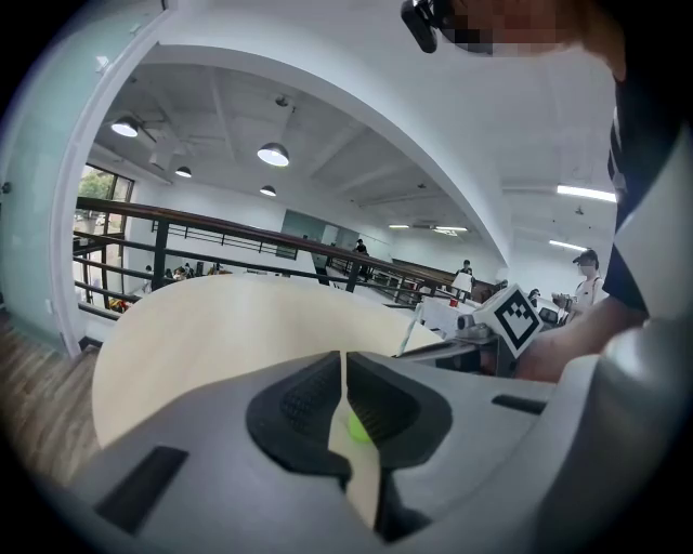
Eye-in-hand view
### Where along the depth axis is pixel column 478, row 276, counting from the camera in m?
5.19 m

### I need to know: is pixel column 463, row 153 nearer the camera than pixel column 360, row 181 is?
yes

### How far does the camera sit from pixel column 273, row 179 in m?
5.38 m

